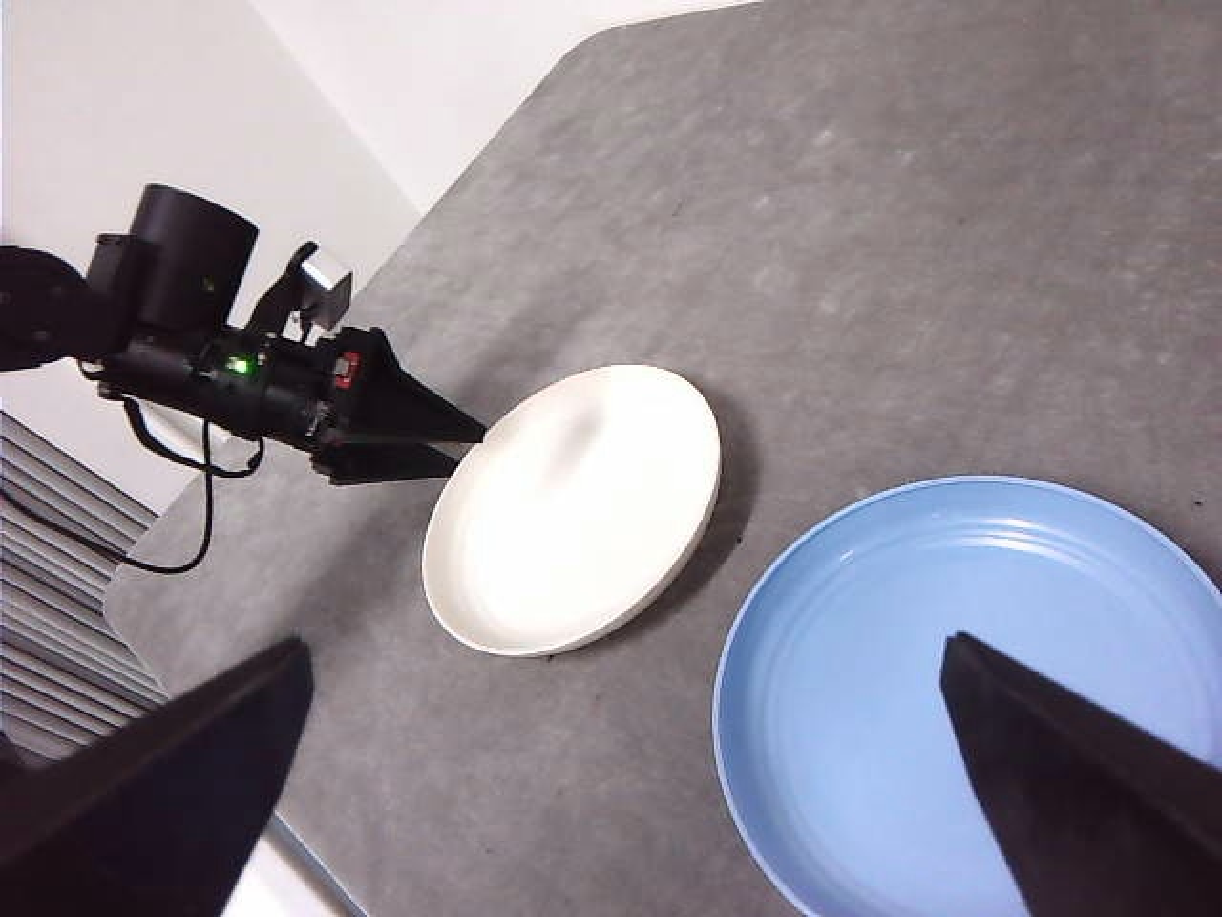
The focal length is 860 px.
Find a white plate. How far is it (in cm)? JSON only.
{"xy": [566, 520], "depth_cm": 51.4}
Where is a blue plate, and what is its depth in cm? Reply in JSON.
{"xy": [854, 810], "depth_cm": 34.5}
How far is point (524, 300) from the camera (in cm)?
70.2
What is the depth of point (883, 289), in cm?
51.3
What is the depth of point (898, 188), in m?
0.561
